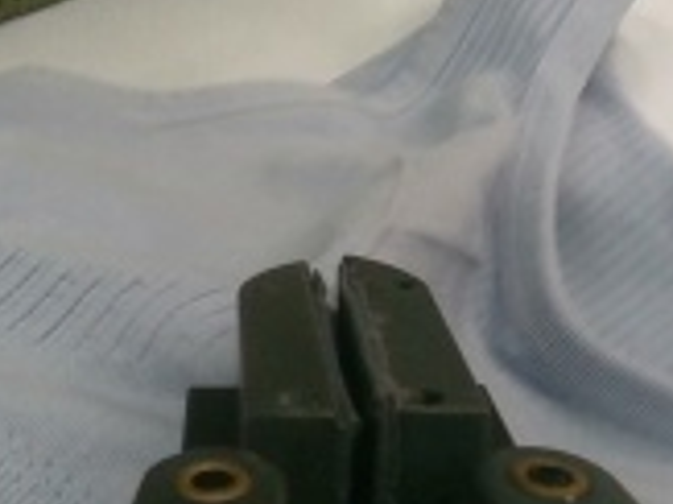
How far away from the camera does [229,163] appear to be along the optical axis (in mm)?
231

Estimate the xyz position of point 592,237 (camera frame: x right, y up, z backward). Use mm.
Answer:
(64, 3, -235)

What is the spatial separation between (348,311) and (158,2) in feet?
0.737

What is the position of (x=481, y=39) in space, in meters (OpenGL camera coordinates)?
(0.038, 0.058, -0.252)

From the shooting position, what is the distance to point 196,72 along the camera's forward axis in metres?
0.282

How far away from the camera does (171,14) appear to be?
0.299 meters

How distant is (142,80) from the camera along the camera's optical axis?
0.278 meters

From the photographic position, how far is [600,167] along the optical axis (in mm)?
243

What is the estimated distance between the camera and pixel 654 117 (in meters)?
0.280

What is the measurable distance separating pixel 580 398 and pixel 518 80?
85 millimetres

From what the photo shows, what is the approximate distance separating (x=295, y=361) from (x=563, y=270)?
0.499 feet

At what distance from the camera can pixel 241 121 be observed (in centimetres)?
24.0

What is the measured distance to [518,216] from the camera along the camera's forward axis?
0.214m

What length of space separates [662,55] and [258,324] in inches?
9.34

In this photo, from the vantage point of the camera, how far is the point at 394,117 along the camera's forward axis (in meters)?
0.247

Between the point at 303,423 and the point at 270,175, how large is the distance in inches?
6.04

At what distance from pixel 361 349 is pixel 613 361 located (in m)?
0.123

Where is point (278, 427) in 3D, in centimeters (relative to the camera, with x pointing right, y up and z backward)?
(-0.5, -1.6, -7.9)
